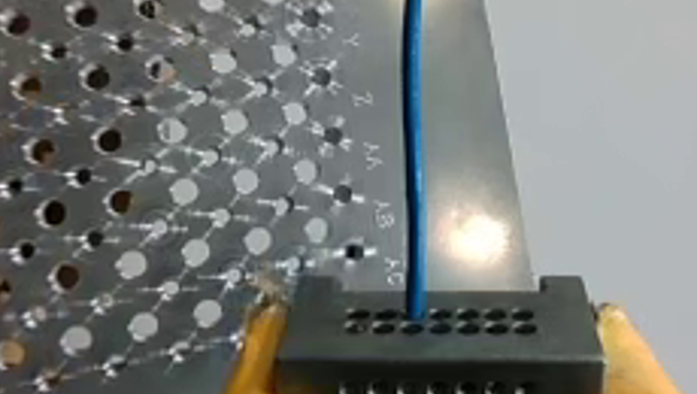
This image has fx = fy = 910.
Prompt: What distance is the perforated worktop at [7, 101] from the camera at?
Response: about 29.1 centimeters

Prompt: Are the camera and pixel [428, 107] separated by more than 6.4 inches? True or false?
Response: true

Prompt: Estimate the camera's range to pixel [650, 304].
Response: about 35.6 centimeters

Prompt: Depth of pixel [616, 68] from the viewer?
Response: about 35.2 centimeters

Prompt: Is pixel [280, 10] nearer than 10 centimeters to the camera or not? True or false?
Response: false

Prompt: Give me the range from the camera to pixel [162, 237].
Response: about 29.7 centimeters

